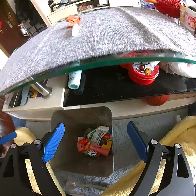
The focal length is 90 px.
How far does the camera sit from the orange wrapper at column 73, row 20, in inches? 8.0 inches
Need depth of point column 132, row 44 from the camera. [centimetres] 11.8 centimetres
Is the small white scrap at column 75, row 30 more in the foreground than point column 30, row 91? yes
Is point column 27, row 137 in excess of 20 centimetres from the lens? yes
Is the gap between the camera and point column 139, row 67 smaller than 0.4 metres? yes
